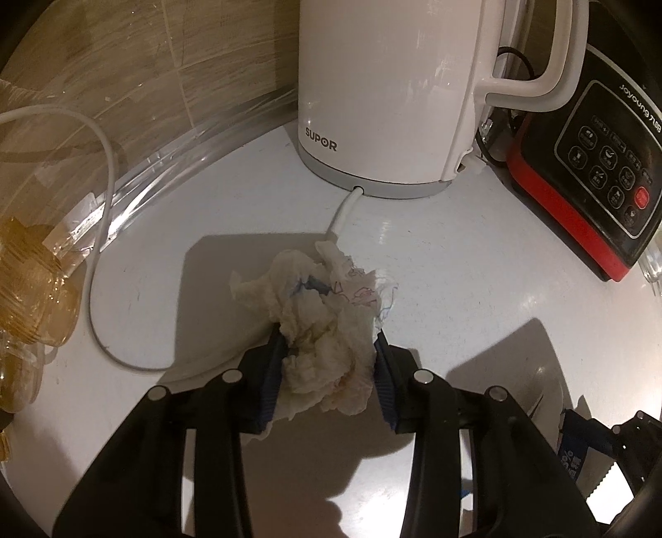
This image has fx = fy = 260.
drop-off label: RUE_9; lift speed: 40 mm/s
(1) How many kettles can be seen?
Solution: one kettle
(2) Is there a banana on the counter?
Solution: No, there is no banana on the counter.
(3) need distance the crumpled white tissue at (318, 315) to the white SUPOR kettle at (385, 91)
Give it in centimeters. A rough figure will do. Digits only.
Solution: 12
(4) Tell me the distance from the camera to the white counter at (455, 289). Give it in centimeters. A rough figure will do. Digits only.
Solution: 14
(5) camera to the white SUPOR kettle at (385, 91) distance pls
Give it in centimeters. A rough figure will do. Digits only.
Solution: 11
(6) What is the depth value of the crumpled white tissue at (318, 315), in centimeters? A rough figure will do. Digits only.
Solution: 10
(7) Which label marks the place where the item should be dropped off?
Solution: The drop-off label is RUE_9.
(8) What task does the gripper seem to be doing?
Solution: picking up used tissue
